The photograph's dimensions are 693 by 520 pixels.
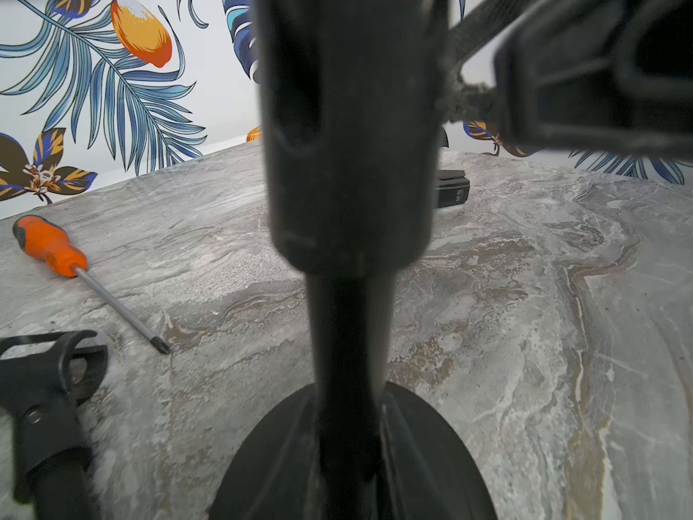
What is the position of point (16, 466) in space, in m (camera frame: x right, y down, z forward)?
(-0.137, 0.081, 0.128)

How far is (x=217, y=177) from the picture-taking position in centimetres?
43.2

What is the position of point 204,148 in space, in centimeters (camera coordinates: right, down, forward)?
(-26.5, -19.6, 54.3)

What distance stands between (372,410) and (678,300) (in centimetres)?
26.9

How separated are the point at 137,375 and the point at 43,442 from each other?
52 millimetres

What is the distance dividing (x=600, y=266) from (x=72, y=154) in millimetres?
640

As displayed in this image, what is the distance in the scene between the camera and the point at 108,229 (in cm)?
32.9

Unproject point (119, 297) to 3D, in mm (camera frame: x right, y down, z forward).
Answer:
(-182, 28, 239)

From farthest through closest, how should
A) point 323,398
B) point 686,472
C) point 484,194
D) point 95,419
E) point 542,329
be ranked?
point 484,194 > point 542,329 > point 95,419 > point 686,472 > point 323,398

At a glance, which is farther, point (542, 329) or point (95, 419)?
point (542, 329)

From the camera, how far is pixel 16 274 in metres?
0.269

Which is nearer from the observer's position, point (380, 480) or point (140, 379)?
point (380, 480)

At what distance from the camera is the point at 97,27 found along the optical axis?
0.379 meters

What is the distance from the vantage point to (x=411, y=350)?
0.610 feet

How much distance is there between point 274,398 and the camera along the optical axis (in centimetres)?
16.7

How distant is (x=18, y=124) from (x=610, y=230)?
26.99 inches

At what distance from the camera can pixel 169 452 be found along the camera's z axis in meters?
0.149

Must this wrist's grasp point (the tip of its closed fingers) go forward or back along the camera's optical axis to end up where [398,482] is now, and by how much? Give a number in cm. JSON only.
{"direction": "back", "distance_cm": 3.9}

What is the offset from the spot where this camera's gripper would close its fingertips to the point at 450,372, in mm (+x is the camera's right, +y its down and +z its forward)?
(59, 16, 76)

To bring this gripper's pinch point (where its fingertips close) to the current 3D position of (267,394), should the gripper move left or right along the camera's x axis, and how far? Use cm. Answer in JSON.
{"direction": "left", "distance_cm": 4.6}

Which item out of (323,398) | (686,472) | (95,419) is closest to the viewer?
(323,398)

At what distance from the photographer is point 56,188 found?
0.415 metres

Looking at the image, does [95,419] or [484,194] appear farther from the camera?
[484,194]

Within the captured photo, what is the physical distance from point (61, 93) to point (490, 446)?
1.907 ft

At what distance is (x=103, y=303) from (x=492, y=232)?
0.343 metres

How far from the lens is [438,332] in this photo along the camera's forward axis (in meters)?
0.196

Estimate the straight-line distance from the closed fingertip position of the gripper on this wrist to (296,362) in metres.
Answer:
0.093
